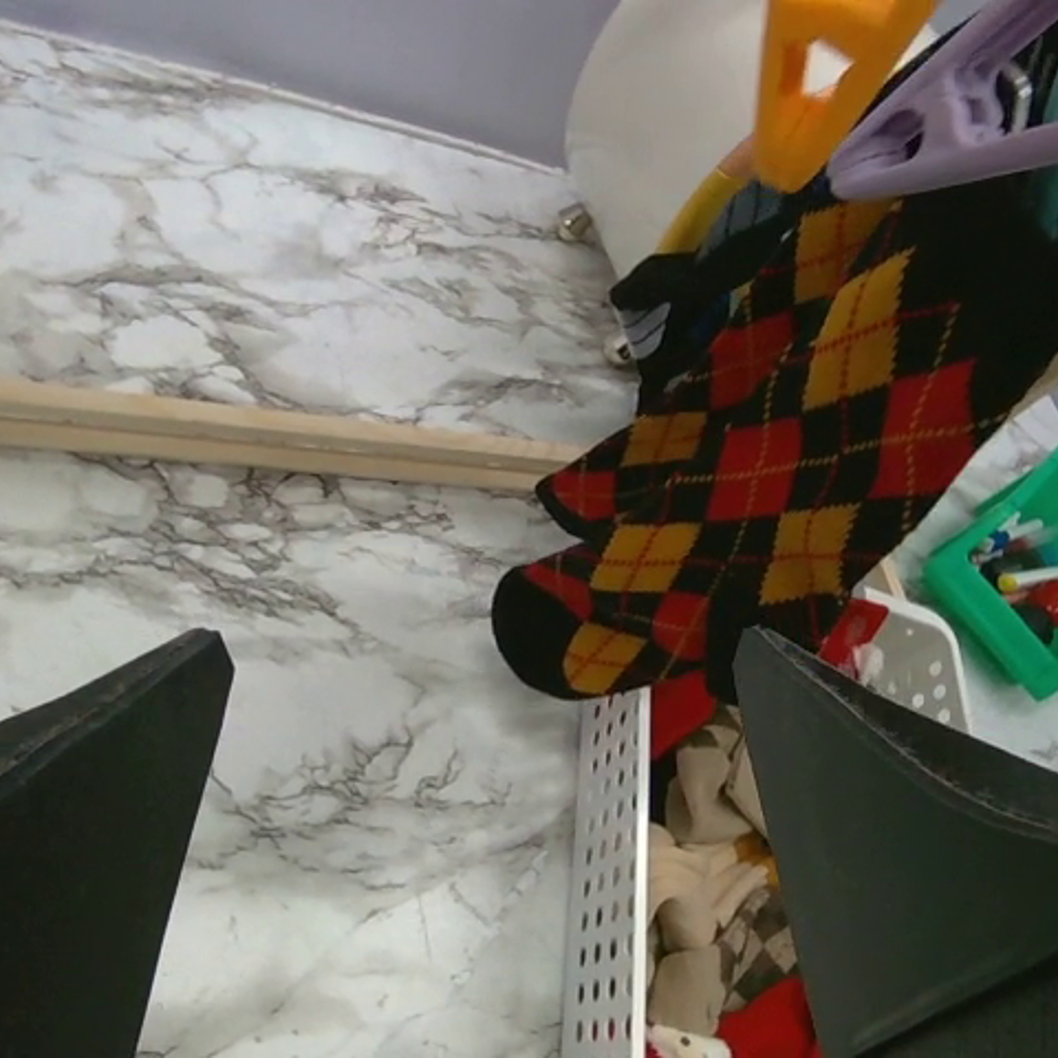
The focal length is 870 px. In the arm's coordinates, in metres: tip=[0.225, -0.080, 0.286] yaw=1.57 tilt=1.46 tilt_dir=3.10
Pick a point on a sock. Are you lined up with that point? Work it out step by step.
Sock: pixel (580, 616)
Spot straight below the gripper: (245, 917)
Error right in the picture: about 0.110 m
Error up in the picture: about 0.116 m
Picture right, in the arm's axes = (cos(yaw), sin(yaw)) = (cos(1.57), sin(1.57)) = (0.001, 1.000)
Picture up, in the arm's axes = (-sin(yaw), cos(yaw)) = (-1.000, 0.001)
Move = error right * picture right + error up * picture up = 0.110 * (0.001, 1.000) + 0.116 * (-1.000, 0.001) = (-0.116, 0.110) m
Target = tip + move = (0.225, -0.080) + (-0.116, 0.110) = (0.109, 0.030) m
Length of the move = sqrt((-0.116)^2 + 0.110^2) = 0.160 m
Lined up (within 0.02 m)? 0.160 >= 0.02, so no
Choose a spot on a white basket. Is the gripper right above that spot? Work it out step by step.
White basket: pixel (605, 986)
Spot straight below the gripper: (245, 917)
Error right in the picture: about 0.143 m
Error up in the picture: about -0.025 m
Picture right, in the arm's axes = (cos(yaw), sin(yaw)) = (cos(1.57), sin(1.57)) = (0.001, 1.000)
Picture up, in the arm's axes = (-sin(yaw), cos(yaw)) = (-1.000, 0.001)
Move = error right * picture right + error up * picture up = 0.143 * (0.001, 1.000) + (-0.025) * (-1.000, 0.001) = (0.025, 0.143) m
Target = tip + move = (0.225, -0.080) + (0.025, 0.143) = (0.250, 0.063) m
Length of the move = sqrt(0.025^2 + 0.143^2) = 0.145 m
Lined up (within 0.02 m)? 0.145 >= 0.02, so no
